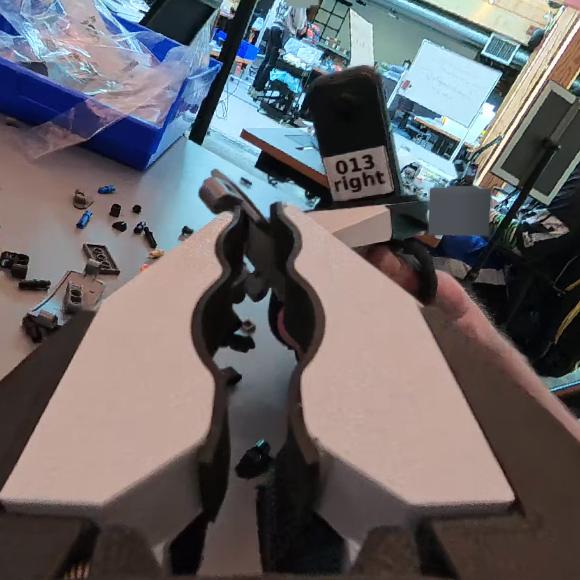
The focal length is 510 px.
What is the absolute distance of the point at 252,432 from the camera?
266 millimetres

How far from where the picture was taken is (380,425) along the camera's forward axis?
7.5 centimetres

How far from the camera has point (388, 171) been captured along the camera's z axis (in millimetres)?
315

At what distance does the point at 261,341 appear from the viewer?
0.340m

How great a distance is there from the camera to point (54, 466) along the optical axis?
67mm

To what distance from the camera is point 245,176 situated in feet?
2.127

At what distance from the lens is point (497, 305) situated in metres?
2.004

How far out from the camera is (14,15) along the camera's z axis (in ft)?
1.479
